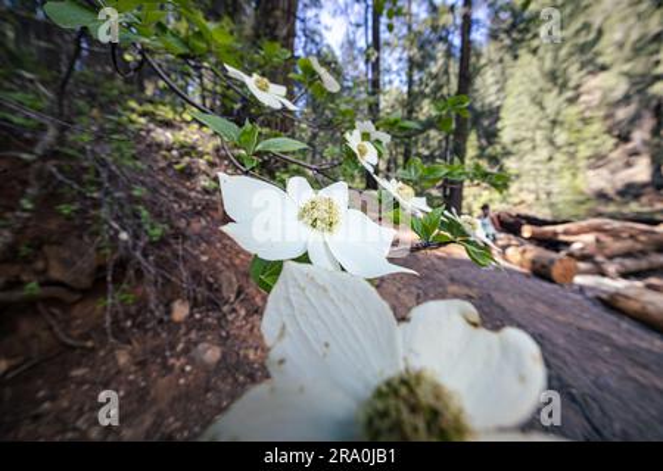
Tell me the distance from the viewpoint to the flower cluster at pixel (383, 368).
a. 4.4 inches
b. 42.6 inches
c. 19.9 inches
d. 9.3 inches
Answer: a
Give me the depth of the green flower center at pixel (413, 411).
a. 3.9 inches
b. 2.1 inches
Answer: a
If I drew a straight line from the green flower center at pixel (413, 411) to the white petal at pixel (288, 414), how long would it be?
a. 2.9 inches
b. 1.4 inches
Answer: b
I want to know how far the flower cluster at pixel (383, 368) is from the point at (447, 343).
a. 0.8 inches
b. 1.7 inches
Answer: a
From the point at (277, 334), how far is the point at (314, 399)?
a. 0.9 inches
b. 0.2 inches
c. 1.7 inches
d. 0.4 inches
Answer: a
